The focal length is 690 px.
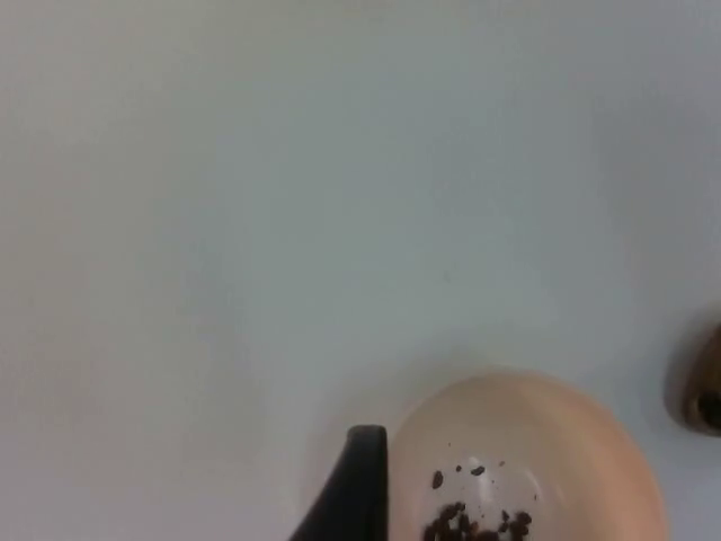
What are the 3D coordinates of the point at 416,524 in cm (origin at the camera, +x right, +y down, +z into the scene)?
(2.8, 13.0, 37.3)

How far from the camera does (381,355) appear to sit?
40.7 centimetres

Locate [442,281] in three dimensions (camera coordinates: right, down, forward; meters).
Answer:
(0.048, -0.001, 0.430)

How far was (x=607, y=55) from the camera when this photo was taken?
51.4 cm

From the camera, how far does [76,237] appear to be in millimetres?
401

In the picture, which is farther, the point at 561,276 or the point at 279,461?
the point at 561,276

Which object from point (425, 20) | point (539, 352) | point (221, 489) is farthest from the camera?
point (425, 20)

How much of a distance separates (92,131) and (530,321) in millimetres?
293

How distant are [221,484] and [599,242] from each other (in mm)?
282

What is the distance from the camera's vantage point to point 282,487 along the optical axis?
0.373m

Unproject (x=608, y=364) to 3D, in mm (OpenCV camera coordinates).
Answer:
(151, 51, 430)

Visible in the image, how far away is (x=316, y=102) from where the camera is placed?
45.9 cm

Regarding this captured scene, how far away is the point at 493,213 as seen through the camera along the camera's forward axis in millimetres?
453

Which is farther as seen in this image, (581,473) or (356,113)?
(356,113)

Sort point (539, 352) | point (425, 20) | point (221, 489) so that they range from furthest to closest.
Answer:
point (425, 20), point (539, 352), point (221, 489)

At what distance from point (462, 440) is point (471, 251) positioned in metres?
0.121

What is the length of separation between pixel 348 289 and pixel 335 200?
6.0 cm

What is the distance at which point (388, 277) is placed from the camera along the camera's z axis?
0.425 metres

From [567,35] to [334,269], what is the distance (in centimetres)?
26.0

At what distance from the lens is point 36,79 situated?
1.410 ft

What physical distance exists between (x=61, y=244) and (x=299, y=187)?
0.142 metres

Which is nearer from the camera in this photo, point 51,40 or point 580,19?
point 51,40

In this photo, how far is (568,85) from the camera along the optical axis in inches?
19.65
